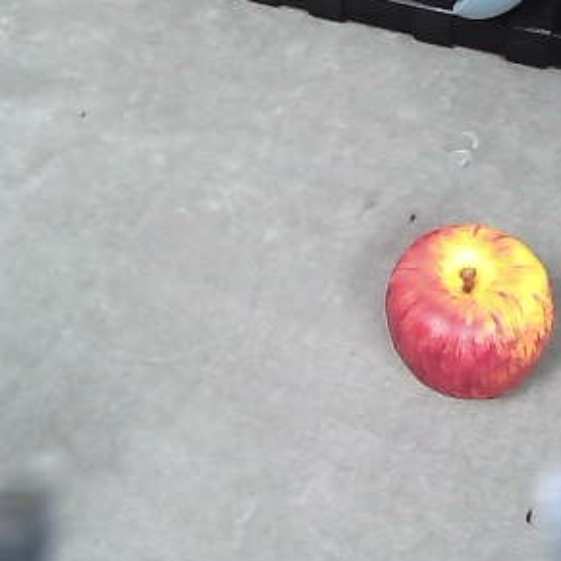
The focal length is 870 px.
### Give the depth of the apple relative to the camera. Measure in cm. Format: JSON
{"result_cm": 35.7}

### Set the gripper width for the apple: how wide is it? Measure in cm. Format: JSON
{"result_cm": 6.8}

